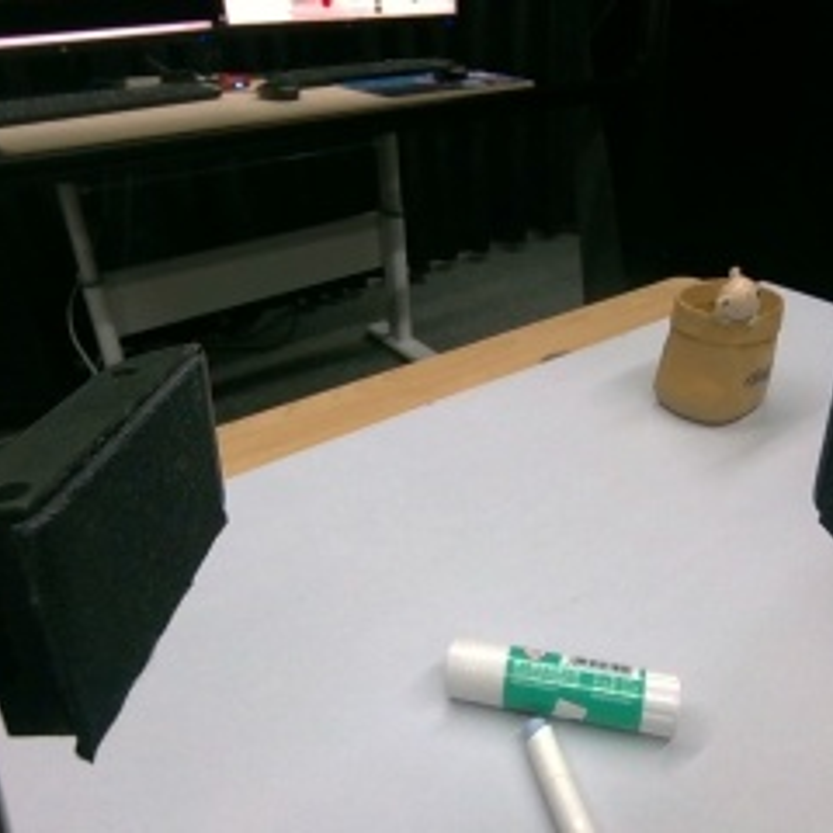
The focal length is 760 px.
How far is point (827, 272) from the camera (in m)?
1.23
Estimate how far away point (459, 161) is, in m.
2.46
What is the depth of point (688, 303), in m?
0.51
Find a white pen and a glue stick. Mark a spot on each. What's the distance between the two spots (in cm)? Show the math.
White pen: pixel (546, 761), depth ≈ 29.4 cm
Glue stick: pixel (612, 695), depth ≈ 30.4 cm
Difference in the image plane ≈ 3.6 cm
Depth difference = 30.4 - 29.4 = 1.0 cm
Straight-line distance = sqrt(difference in the image plane^2 + depth difference^2) = sqrt(3.6^2 + 1.0^2) = 3.7 cm
